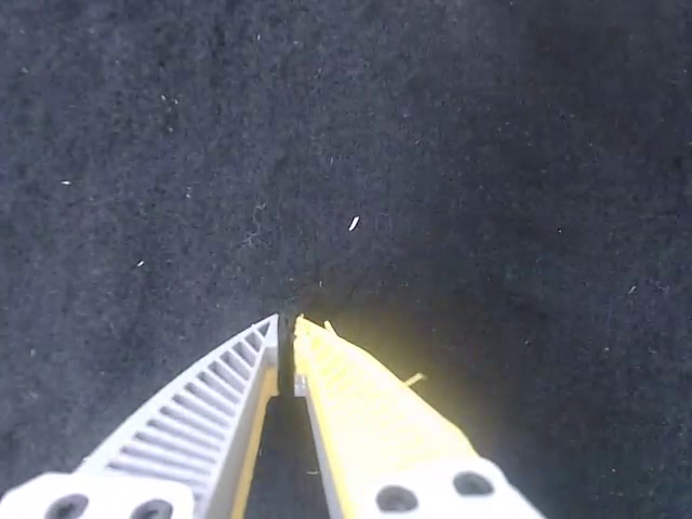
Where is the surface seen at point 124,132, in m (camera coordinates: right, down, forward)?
(-0.058, -0.033, 0.136)

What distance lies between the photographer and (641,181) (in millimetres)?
151

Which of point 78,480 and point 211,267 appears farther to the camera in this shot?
point 211,267

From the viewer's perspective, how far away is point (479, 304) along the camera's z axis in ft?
0.470

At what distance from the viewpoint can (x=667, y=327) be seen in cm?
14.8

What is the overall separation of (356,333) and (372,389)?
3.9 centimetres

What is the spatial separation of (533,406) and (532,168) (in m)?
0.070

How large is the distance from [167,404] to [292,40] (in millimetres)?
104

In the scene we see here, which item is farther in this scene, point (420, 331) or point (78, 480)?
point (420, 331)

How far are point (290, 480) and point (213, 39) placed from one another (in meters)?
0.124

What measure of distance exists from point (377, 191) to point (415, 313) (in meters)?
0.037

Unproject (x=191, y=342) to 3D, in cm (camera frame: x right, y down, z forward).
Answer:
(-3.9, 2.4, 13.5)

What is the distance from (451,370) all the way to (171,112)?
0.108 meters

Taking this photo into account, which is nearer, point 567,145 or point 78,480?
point 78,480

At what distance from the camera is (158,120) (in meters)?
0.137

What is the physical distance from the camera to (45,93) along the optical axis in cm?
13.5

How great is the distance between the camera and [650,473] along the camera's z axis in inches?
5.70

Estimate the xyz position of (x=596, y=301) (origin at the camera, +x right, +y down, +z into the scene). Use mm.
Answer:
(78, 14, 147)

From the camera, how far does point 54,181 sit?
0.439ft

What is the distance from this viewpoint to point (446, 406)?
14.1cm

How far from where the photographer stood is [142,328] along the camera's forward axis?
0.439ft
